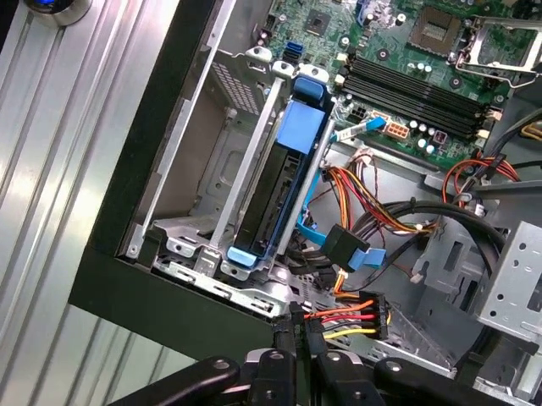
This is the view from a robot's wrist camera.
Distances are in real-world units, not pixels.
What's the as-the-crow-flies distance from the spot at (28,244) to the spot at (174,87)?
roughly 31.2 cm
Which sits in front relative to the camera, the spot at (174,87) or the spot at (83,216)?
The nearer one is the spot at (174,87).
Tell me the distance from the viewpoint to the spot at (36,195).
I'd say 37.2 cm.
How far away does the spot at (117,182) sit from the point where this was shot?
Approximately 18.4 cm.
